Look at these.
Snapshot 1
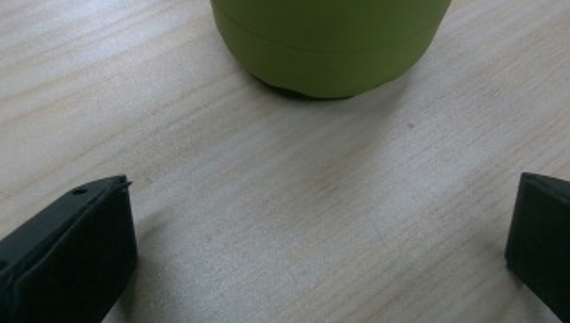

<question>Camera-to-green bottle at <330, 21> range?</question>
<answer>0.087 m</answer>
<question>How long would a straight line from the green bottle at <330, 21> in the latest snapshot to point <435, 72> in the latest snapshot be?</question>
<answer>0.053 m</answer>
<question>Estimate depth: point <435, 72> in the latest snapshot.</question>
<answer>0.124 m</answer>
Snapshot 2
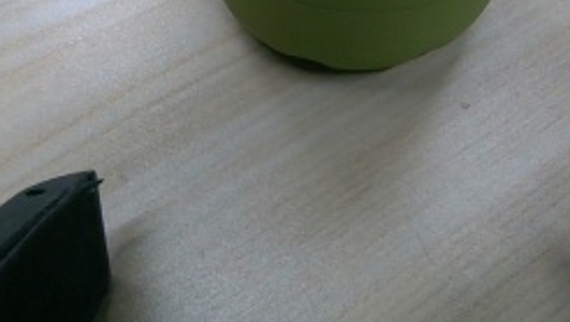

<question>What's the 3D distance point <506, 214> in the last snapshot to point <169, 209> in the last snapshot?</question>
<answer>0.069 m</answer>
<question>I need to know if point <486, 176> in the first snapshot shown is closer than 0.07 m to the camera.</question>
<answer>no</answer>
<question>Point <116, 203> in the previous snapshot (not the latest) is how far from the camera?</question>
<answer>0.075 m</answer>
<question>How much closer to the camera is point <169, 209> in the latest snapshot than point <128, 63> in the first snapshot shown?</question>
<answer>0.021 m</answer>
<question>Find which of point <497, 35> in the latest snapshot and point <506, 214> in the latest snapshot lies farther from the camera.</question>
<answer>point <497, 35> in the latest snapshot</answer>
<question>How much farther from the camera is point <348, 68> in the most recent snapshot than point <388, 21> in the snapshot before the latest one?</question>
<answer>0.023 m</answer>
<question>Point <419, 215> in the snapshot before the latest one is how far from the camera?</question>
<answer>0.102 m</answer>
